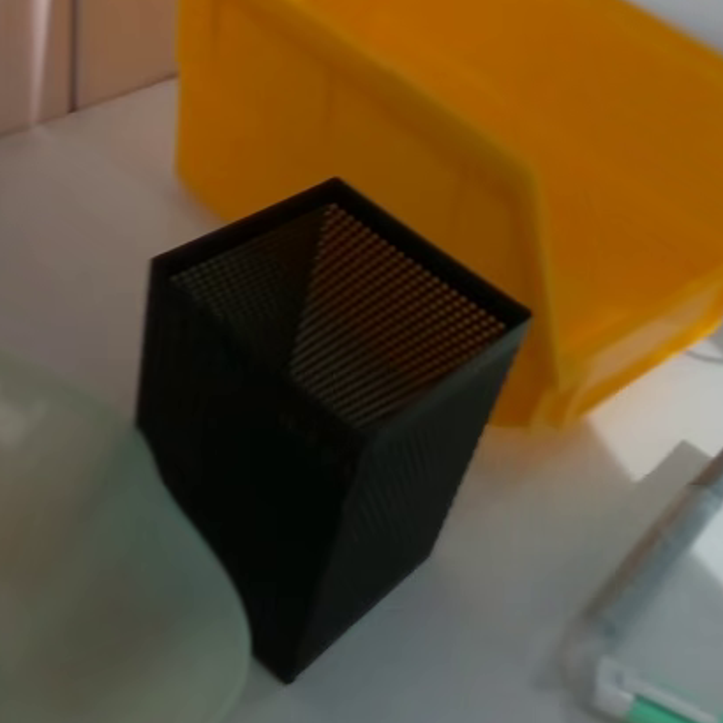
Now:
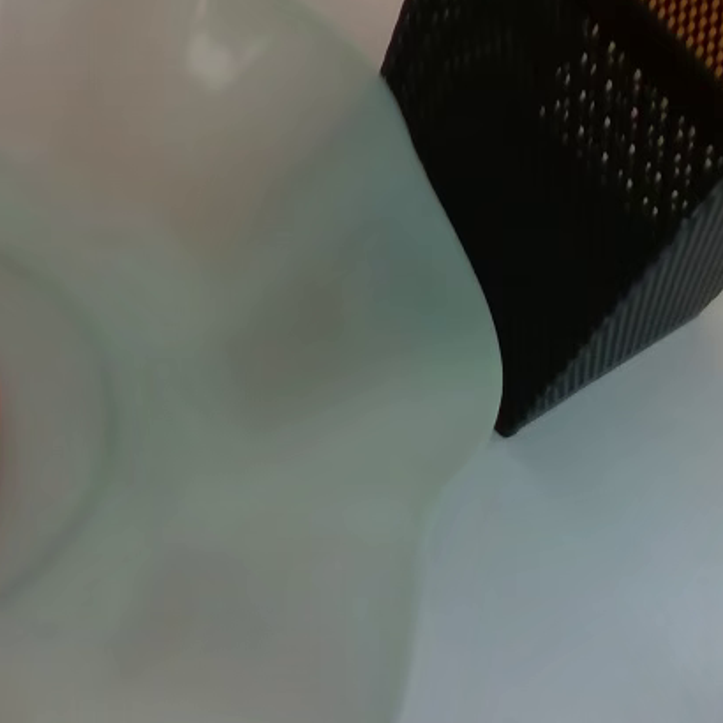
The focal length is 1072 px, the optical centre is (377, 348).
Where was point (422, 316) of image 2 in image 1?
[187, 600]
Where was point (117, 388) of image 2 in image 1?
out of view
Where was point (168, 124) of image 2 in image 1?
out of view
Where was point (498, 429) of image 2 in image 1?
[282, 678]
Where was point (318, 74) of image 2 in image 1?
[88, 428]
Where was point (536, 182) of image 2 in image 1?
[256, 484]
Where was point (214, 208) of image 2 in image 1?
[17, 544]
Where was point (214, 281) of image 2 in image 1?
[24, 603]
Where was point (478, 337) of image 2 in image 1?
[230, 608]
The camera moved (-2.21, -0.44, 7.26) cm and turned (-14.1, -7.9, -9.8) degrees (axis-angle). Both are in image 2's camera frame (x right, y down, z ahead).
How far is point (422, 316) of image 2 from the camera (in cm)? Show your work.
In image 1: (187, 600)
Lens distortion: small
With the camera's turn undone = (187, 600) rotated by (14.1, 7.9, 9.8) degrees = (323, 309)
Shift in x = 323 - 422 = -99 px
Pixels from centre = 323 - 377 = -54 px
Depth = (focal length * move right - pixels from centre * move ahead) / shift = (1072 * (-2.21) - (-54) * 7.26) / (-99) = (-2369.12 - (-392.04)) / (-99) = -1977.08 / (-99) = 20.0 cm
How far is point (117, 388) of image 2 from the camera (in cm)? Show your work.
In image 1: out of view, so can't triangulate
Depth by eye ~ 22.8 cm
